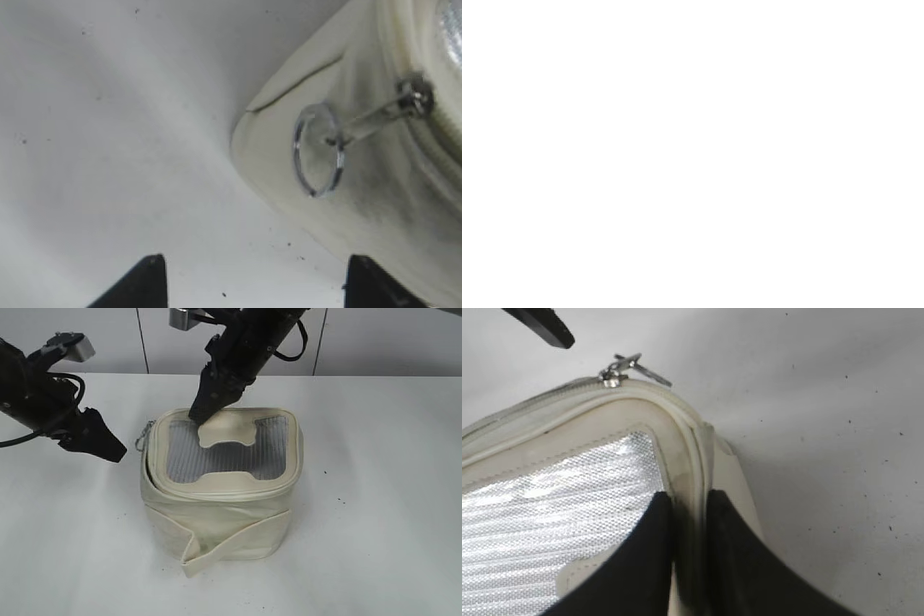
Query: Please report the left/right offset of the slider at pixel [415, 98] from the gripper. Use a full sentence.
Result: Compared with the fingertips, the slider at pixel [415, 98] sits off to the side by 0.039 m right.
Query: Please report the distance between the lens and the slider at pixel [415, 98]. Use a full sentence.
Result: The distance from the camera to the slider at pixel [415, 98] comes out to 0.105 m.
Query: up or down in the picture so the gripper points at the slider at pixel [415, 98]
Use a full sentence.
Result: Judging by the wrist camera, the tool tip reaches alignment with the slider at pixel [415, 98] by moving up.
